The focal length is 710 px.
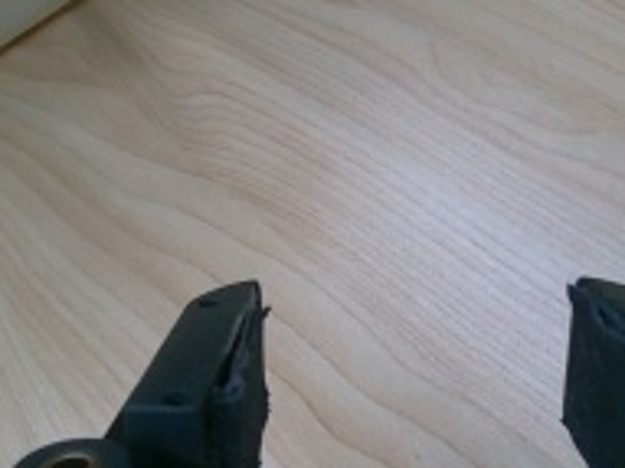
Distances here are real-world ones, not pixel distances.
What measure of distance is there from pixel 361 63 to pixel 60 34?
0.517ft

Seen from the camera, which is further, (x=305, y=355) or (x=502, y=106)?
(x=502, y=106)

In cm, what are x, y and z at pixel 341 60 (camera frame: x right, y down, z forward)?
(1.2, -6.7, 28.4)

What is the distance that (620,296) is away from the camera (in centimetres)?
9.3

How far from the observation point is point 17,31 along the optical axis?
35.2 cm

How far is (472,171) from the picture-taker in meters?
0.233

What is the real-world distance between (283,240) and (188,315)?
14.3cm

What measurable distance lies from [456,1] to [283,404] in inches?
6.98

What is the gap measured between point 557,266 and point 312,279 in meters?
0.075

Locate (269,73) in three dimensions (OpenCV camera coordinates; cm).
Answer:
(-1.6, -6.4, 29.2)

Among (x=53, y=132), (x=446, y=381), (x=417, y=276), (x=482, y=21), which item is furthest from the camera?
(x=53, y=132)

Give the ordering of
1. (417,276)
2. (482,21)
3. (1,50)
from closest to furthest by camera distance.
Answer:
1. (417,276)
2. (482,21)
3. (1,50)

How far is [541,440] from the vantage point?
0.573 ft

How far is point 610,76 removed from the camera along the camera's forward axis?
24.1 cm

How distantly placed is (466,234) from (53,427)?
0.459ft

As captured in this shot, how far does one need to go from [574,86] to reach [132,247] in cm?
16.3

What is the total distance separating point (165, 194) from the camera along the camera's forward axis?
26.6 centimetres

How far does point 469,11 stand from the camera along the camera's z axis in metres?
0.281

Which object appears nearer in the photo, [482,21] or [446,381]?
[446,381]

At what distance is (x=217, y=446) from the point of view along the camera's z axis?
0.244ft

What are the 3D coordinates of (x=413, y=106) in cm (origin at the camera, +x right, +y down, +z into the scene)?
(3.7, -4.6, 25.8)

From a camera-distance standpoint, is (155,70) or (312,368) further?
(155,70)

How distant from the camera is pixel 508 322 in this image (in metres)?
0.197
